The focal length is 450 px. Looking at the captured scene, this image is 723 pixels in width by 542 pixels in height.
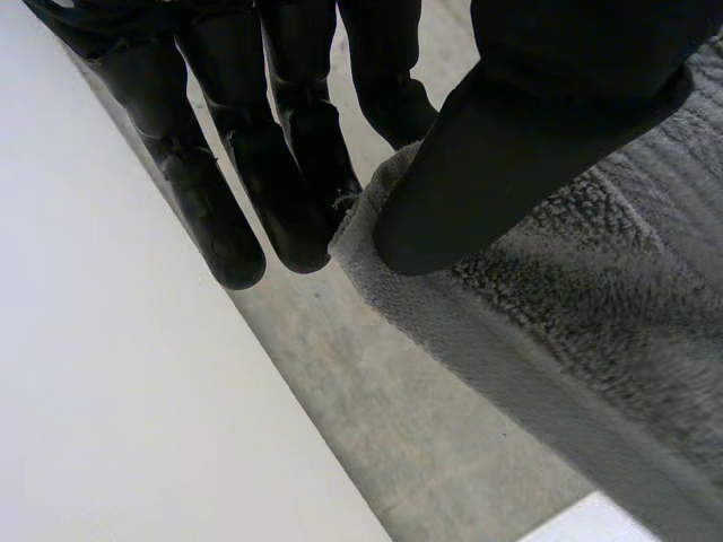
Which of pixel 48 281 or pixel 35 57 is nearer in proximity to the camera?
pixel 48 281

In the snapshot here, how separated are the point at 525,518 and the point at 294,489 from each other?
13.82 inches

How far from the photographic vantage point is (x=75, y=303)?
45.6 cm

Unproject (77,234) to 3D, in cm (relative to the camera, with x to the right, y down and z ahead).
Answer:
(-33.9, -4.8, 52.3)

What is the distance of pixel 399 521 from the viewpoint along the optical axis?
0.67m

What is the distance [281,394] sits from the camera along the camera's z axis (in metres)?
0.67

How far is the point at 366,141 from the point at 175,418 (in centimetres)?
48.2

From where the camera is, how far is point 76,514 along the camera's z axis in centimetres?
33.3

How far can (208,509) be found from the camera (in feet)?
1.39

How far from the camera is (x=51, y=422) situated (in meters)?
0.36

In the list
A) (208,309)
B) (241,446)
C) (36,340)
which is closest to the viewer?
(36,340)

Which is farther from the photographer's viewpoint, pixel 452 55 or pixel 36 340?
pixel 452 55

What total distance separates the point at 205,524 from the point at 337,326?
0.34m

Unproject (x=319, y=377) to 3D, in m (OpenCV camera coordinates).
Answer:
(-0.069, 0.163, 0.703)

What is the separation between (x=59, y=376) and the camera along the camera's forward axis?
0.39m

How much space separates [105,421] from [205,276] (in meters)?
0.33

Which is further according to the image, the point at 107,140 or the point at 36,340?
the point at 107,140

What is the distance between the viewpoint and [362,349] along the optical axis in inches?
27.30

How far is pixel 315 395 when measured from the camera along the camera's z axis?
703 millimetres

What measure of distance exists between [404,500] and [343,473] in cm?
10.4

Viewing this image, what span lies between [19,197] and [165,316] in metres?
0.20

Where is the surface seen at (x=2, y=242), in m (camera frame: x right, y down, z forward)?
(-0.353, -0.032, 0.431)

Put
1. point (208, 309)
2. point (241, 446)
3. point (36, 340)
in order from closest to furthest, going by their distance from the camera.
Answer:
point (36, 340) < point (241, 446) < point (208, 309)
